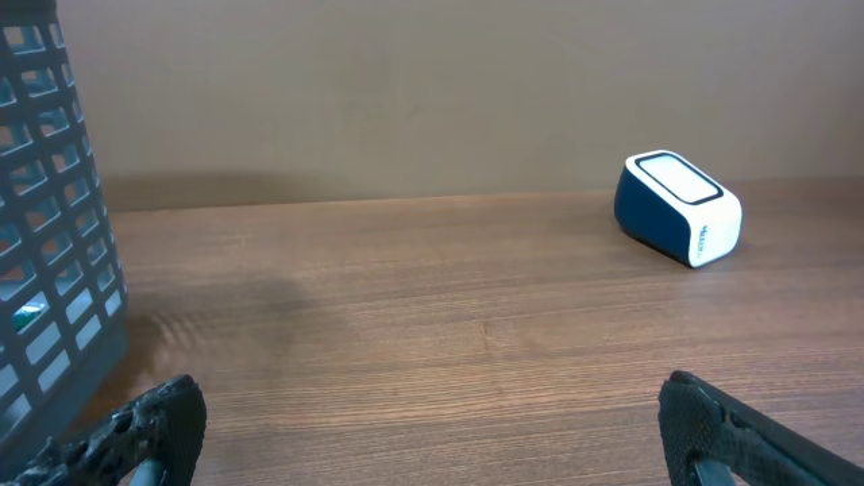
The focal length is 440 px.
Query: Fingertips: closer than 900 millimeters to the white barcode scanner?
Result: Yep.
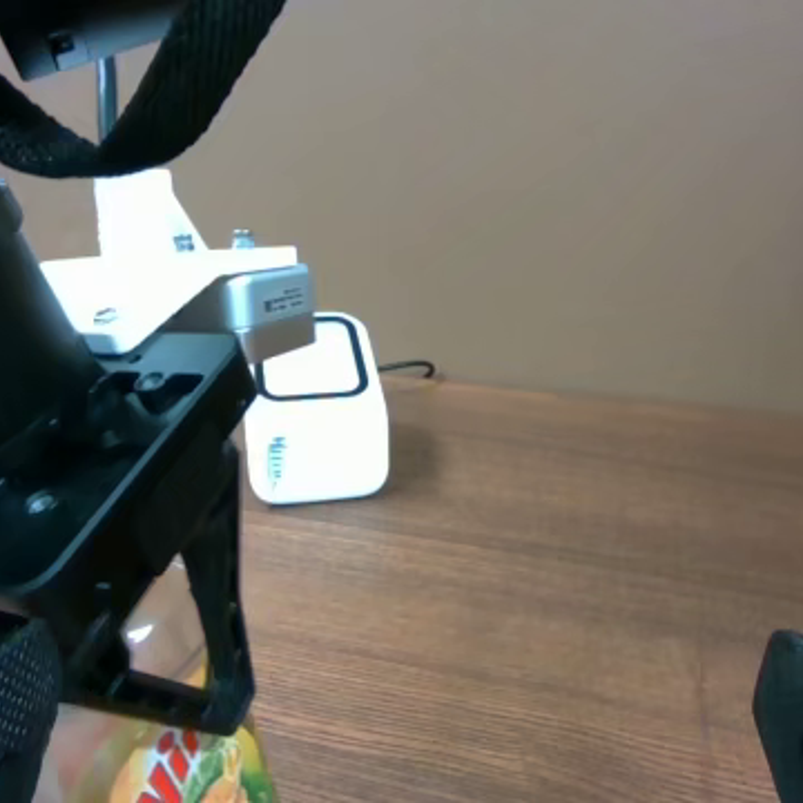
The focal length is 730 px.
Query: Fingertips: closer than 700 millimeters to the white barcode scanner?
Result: Yep.
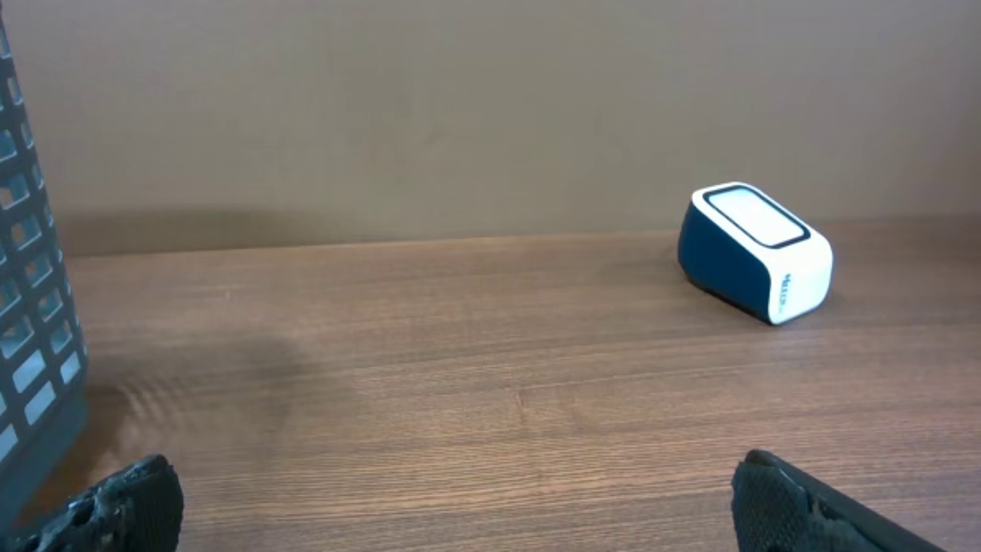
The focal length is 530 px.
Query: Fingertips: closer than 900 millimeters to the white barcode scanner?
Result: Yep.
